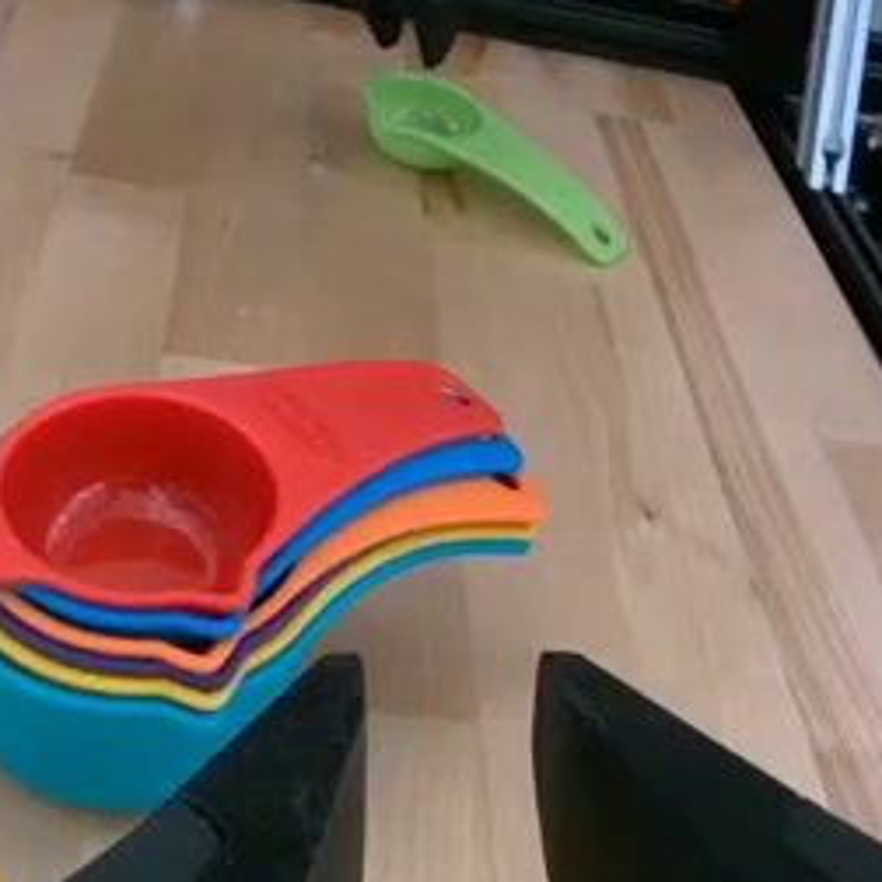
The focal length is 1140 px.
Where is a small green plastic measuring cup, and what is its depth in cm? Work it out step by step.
Location: (442, 134)
Edge pixels: (366, 92), (618, 221)
Span in the image = √((618 − 366)² + (221 − 92)²) = 283 px
Actual span ≈ 12.1 cm
Distance from the camera = focal length × actual span / span in the image = 1140 × 12.1 / 283 = 48.7 cm
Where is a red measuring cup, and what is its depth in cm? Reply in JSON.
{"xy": [162, 481], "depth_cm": 25.9}
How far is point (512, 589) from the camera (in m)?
0.327
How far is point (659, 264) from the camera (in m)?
0.476
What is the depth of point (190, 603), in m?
0.209
